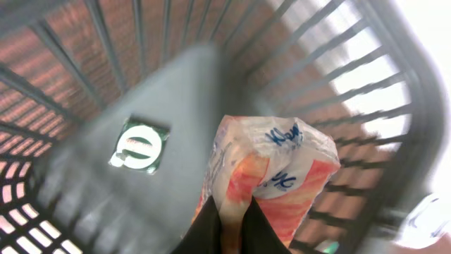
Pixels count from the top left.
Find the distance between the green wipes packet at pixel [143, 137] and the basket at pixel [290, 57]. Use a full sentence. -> The real-world distance between the green wipes packet at pixel [143, 137] and the basket at pixel [290, 57] is approximately 0.238 m.
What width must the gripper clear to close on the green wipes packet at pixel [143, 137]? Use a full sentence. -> A grasp on the green wipes packet at pixel [143, 137] requires a jaw opening of about 0.062 m.
